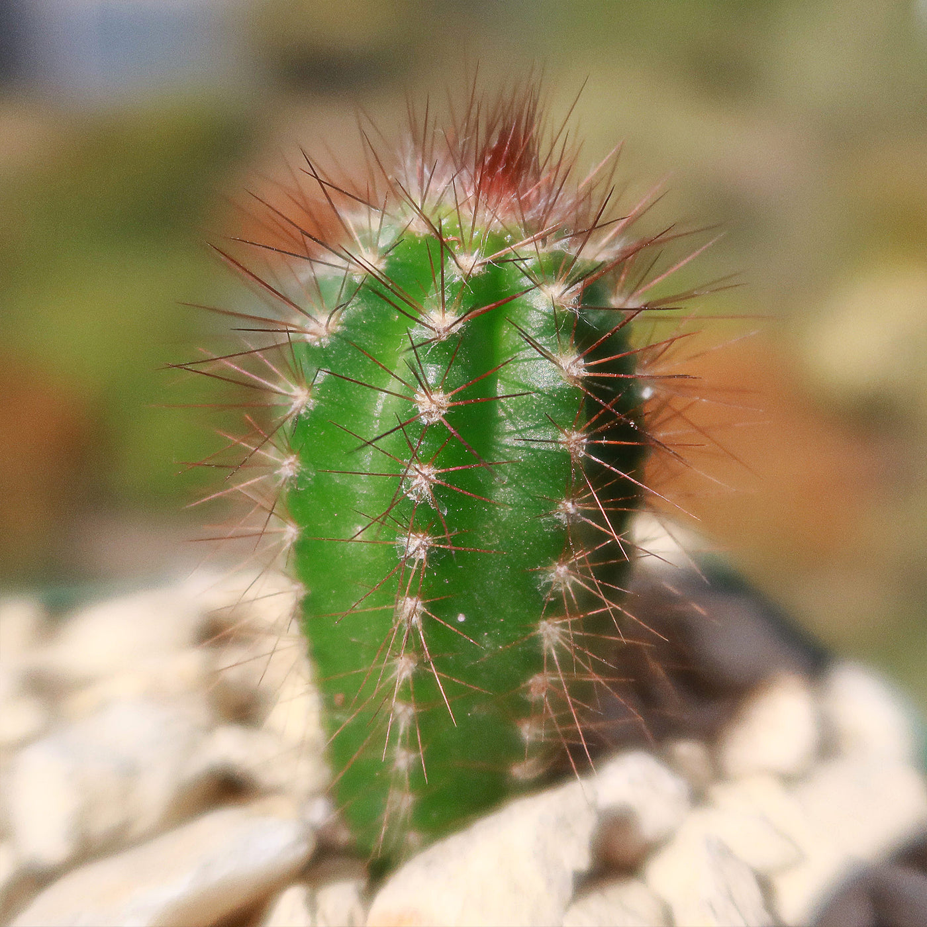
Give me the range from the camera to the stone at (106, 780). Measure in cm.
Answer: about 7.1 cm
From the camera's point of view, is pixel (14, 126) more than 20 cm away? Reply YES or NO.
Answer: NO
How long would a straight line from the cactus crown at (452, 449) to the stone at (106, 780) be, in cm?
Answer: about 3.6 cm
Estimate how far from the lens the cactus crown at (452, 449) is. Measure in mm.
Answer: about 59 mm
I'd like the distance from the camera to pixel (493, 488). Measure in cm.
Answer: about 6.0 cm
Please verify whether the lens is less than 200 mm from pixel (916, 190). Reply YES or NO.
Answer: YES
